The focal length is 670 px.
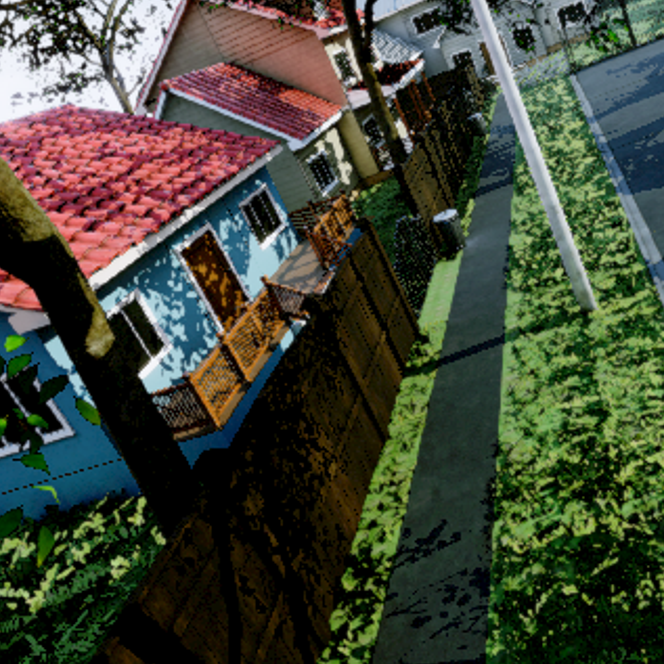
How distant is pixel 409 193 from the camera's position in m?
15.7

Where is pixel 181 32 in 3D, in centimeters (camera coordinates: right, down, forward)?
(-587, -1198, 2669)

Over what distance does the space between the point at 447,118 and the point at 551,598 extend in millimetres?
18999

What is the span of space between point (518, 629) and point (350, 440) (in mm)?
3564

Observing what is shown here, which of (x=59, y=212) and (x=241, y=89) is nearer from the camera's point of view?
(x=59, y=212)

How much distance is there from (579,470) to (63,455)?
8.88 m

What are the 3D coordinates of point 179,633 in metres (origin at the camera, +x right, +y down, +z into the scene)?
(-1.15, 2.35, 6.06)

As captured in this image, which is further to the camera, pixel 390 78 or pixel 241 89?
pixel 390 78

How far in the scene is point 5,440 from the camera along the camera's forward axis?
42.9 ft

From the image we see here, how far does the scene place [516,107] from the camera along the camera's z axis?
32.1 feet

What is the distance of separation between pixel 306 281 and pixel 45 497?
270 inches

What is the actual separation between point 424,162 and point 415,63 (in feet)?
49.3

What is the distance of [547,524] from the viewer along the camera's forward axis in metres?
7.70

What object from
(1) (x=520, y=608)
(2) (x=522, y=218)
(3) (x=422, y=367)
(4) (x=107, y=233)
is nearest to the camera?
(1) (x=520, y=608)

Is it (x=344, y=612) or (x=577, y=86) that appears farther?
(x=577, y=86)

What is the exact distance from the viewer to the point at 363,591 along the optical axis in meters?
8.18

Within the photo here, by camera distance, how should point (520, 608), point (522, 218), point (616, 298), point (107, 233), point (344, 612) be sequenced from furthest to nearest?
point (522, 218)
point (107, 233)
point (616, 298)
point (344, 612)
point (520, 608)

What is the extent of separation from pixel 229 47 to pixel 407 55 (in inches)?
638

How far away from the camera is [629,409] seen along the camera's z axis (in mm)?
8663

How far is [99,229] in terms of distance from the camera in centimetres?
1354

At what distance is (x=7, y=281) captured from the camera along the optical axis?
11701 millimetres

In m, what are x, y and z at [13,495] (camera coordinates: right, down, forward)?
(-5.49, 2.75, 13.69)

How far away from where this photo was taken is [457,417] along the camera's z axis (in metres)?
10.3
